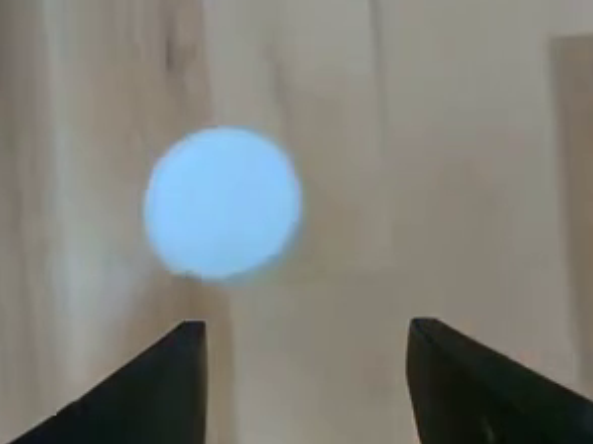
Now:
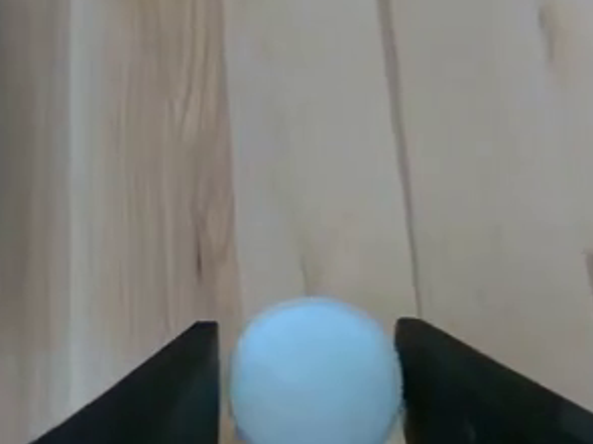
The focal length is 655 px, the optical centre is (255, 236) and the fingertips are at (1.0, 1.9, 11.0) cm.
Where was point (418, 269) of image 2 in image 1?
[382, 69]
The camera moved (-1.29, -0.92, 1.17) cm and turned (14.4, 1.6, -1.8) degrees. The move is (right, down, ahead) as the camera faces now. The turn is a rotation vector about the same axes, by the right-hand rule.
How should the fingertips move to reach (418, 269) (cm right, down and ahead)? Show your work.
Same point in image 1: (382, 69)
Lens distortion: small
With the camera's turn undone = (382, 69) rotated by (-14.4, -1.6, 1.8) degrees = (362, 241)
Parallax in x = 362 - 418 = -56 px
Pixels from centre = 362 - 255 = 107 px
Depth = (focal length * move right - pixels from centre * move ahead) / parallax = (655 * (-1.29) - 107 * 1.17) / (-56) = (-844.95 - 125.19) / (-56) = -970.14 / (-56) = 17.3 cm
Right of the camera = (x - centre x) * depth / focal length = (418 - 255) * 17.3 / 655 = 4.3 cm
Down from the camera = (y - centre y) * depth / focal length = (269 - 236) * 17.3 / 655 = 0.9 cm
From the fingertips = (right, down, depth) - fingertips = (4.3, 0.9, 17.3) - (1.0, 1.9, 11.0) = (3.3, -1.0, 6.3) cm
Between the fingers? no
